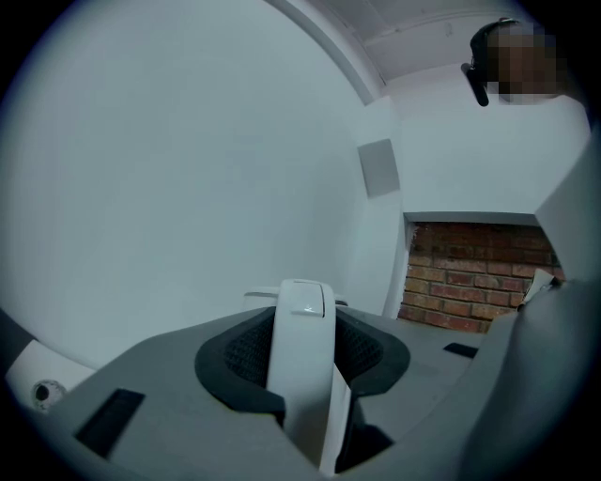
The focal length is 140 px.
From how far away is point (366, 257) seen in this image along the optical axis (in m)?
0.49

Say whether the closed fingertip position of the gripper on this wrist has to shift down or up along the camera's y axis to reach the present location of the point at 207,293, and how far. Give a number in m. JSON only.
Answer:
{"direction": "down", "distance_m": 0.035}

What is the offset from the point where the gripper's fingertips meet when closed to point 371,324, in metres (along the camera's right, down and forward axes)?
(0.026, -0.014, -0.055)

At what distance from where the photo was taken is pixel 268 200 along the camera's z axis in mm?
268

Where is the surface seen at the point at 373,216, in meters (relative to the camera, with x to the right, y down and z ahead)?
(0.304, -0.092, 0.533)

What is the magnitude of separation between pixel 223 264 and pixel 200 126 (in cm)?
23.6

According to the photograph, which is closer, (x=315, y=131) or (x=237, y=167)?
(x=237, y=167)

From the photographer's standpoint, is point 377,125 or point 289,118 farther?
point 377,125

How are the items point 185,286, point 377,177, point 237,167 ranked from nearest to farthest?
point 185,286 → point 237,167 → point 377,177

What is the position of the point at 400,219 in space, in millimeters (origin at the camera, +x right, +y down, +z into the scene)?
(390, -76, 471)

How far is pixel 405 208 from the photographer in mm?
493

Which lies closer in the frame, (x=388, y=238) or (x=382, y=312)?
(x=382, y=312)

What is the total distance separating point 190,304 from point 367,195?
68.3cm

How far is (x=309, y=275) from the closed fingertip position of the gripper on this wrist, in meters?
0.25

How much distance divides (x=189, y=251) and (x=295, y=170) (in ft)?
0.88

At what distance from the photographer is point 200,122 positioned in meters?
0.17

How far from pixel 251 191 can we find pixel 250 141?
0.326ft

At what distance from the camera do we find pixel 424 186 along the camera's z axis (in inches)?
17.75

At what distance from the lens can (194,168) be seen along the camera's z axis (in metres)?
0.17

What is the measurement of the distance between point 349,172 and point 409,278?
0.51 metres

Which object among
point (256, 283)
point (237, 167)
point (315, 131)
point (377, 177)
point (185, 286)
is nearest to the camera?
point (185, 286)

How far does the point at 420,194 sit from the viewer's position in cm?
46.0

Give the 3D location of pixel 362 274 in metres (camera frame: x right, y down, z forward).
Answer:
(0.234, 0.129, 0.480)

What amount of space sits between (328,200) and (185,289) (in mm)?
388

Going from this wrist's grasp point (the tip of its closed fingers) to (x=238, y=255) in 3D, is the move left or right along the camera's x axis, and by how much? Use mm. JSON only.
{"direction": "left", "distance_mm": 112}

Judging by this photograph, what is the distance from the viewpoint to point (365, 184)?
0.56 metres

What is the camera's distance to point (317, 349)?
65mm
